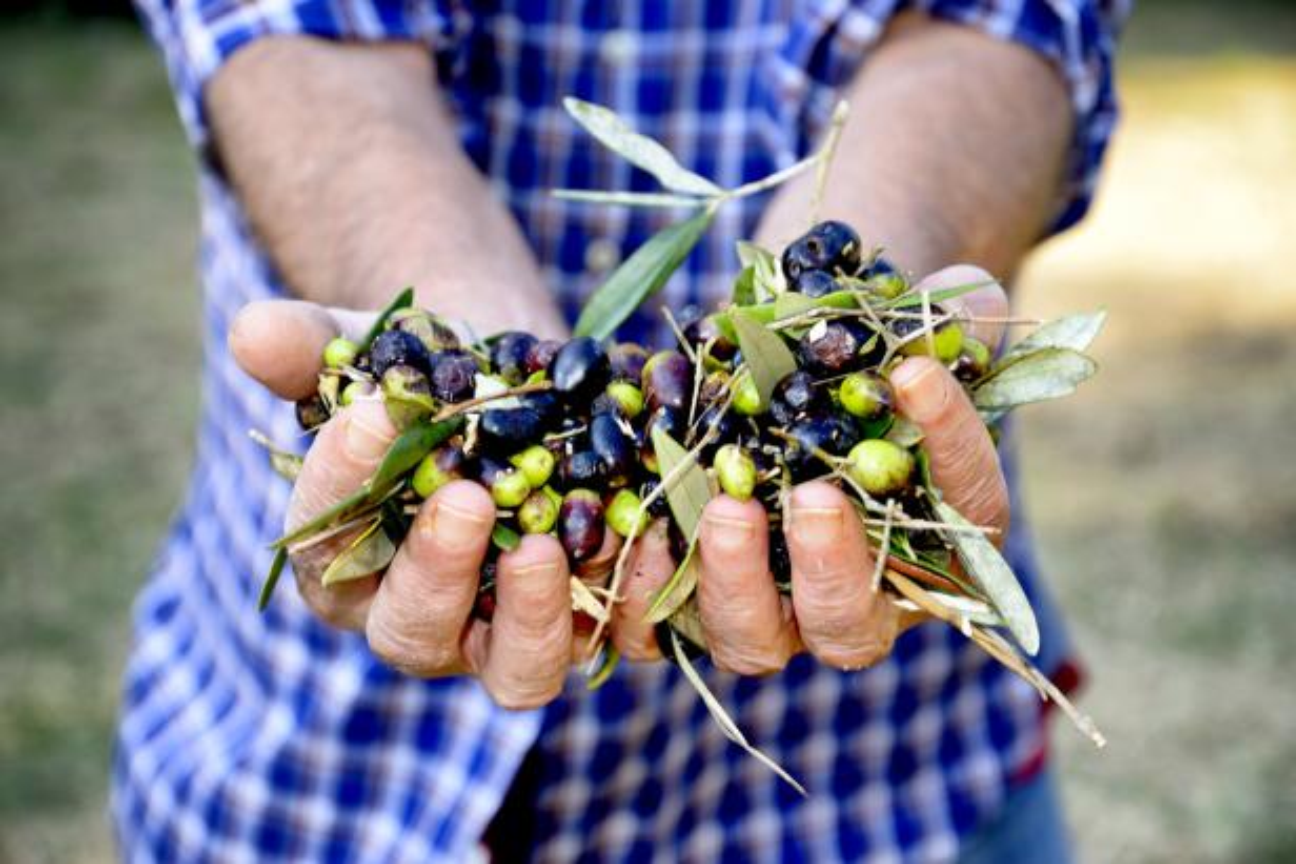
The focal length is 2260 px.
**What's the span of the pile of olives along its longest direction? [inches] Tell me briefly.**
My estimate is 8.0 inches.

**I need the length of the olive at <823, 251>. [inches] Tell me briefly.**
Maybe 0.9 inches.

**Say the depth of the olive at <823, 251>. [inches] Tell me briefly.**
The camera is 26.4 inches from the olive at <823, 251>.

